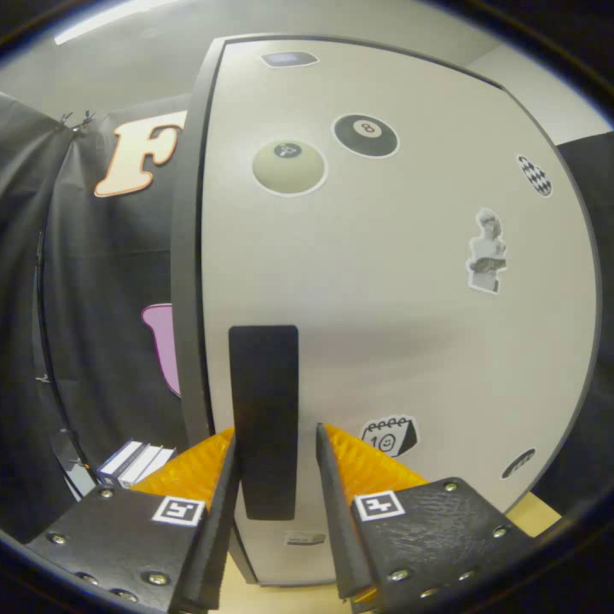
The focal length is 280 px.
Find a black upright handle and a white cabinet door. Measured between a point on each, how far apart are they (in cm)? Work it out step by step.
Black upright handle: pixel (263, 375), depth: about 13.4 cm
White cabinet door: pixel (410, 341), depth: about 15.3 cm
Difference across the image: about 8.7 cm
Depth difference = 15.3 - 13.4 = 1.9 cm
Total distance = sqrt(difference across the image^2 + depth difference^2) = sqrt(8.7^2 + 1.9^2) = 8.9 cm
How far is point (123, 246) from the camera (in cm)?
64.8
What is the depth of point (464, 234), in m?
0.15
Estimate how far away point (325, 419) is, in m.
0.15
